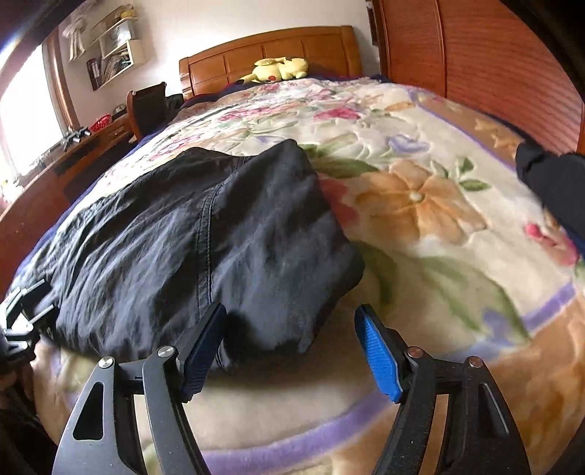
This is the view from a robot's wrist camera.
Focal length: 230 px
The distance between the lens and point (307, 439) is 10.0 centimetres.
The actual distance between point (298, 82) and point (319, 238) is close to 146.2 centimetres.
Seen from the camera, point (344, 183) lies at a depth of 27.4 centimetres.
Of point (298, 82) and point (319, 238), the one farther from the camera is point (298, 82).
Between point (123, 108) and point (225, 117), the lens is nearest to point (225, 117).
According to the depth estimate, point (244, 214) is 18.2 centimetres from the camera.
